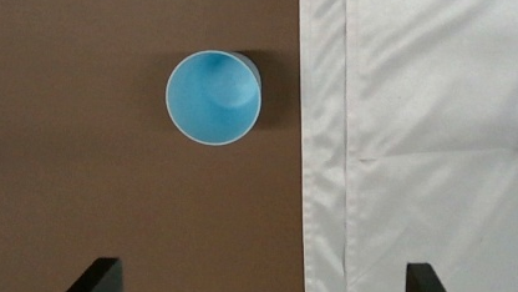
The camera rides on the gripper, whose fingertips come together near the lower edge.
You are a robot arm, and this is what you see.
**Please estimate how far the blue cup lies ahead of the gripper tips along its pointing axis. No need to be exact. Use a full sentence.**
Ignoring sideways offset, the blue cup is ahead of the fingertips along the gripper's pointing direction by 12 inches.

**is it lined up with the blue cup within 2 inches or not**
no

